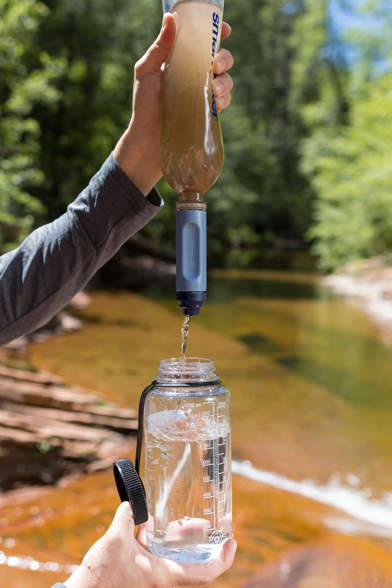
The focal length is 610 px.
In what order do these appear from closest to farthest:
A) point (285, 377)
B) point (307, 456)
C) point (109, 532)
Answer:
point (109, 532) → point (307, 456) → point (285, 377)

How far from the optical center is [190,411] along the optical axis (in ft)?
5.53

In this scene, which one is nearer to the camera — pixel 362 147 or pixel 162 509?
pixel 162 509

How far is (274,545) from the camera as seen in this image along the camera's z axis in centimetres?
488

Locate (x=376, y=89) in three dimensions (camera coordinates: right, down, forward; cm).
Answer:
(743, -847, 2566)

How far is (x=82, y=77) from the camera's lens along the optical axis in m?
19.1

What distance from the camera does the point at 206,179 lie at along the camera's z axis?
1551 mm

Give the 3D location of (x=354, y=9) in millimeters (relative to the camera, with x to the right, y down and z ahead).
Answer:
(7036, -12675, 27455)

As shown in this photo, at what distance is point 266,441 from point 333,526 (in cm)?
187

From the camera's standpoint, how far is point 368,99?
2797 cm

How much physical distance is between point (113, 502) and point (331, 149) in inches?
1109

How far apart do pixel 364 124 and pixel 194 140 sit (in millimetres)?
26832

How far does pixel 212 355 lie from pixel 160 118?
30.4 ft

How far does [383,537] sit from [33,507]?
301 centimetres

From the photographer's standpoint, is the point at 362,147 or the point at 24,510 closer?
the point at 24,510

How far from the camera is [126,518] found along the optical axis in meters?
1.40

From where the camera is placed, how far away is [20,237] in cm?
1287

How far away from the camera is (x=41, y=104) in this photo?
1855 centimetres

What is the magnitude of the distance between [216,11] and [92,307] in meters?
13.4

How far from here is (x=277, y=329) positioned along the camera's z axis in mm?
13819

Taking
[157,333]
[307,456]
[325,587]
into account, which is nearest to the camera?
[325,587]

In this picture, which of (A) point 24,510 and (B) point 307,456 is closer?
(A) point 24,510

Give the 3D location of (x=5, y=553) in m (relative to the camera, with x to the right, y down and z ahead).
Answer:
(-1.35, 1.84, 4.32)
